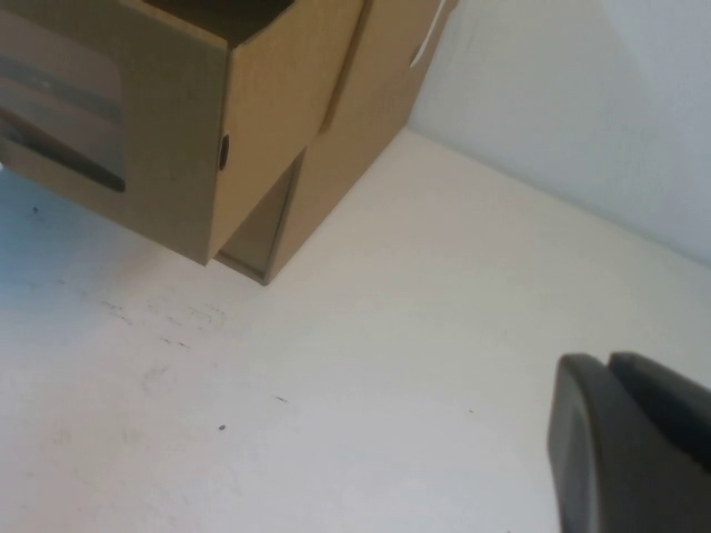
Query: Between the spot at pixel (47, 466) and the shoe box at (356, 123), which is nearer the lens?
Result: The spot at pixel (47, 466).
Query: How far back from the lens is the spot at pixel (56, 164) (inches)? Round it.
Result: 13 inches.
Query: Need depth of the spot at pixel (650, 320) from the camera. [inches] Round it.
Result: 26 inches.
